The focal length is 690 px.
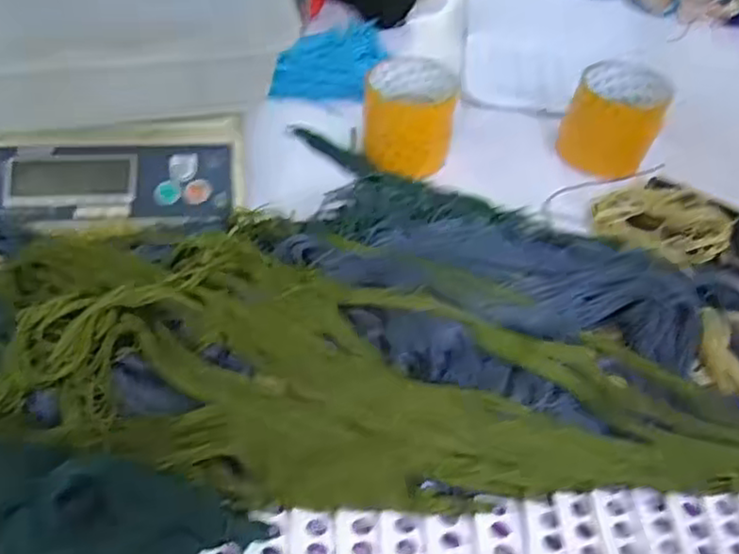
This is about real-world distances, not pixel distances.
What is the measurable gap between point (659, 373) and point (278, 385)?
245 mm

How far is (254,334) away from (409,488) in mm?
130

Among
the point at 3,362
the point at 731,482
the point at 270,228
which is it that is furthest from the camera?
the point at 270,228

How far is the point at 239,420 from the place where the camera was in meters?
0.396

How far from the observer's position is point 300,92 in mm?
696

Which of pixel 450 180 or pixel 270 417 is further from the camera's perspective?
pixel 450 180

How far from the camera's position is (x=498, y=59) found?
2.626ft

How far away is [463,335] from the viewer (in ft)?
1.402

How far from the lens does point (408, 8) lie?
2.823 feet

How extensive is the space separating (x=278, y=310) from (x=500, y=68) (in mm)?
485

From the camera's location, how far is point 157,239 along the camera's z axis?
0.460 meters

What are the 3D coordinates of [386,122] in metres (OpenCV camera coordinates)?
(0.016, -0.140, 0.627)

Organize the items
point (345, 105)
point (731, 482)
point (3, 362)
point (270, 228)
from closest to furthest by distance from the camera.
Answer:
point (3, 362), point (731, 482), point (270, 228), point (345, 105)

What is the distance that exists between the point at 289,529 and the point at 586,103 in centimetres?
45.4

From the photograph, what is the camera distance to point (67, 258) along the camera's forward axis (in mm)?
439

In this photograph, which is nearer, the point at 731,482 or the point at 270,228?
the point at 731,482

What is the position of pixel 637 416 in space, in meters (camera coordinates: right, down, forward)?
(0.171, 0.089, 0.442)

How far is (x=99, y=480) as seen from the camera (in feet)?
1.252

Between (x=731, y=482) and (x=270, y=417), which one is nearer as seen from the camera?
(x=270, y=417)

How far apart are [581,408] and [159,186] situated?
35.3 centimetres

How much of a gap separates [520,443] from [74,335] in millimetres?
265

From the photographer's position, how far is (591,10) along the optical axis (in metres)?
0.919

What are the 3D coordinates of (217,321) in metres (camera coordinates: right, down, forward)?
(-0.089, 0.026, 0.407)
